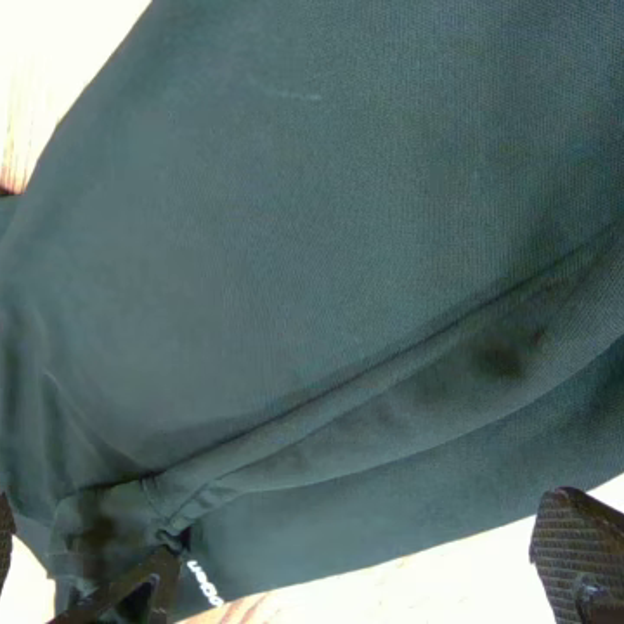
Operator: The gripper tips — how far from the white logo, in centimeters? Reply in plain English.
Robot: About 28.4 centimeters from the white logo.
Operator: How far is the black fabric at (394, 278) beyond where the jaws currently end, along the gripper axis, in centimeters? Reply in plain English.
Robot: That'd be 13.4 centimeters.
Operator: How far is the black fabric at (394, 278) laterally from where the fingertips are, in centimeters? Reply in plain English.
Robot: My estimate is 4.7 centimeters to the right.
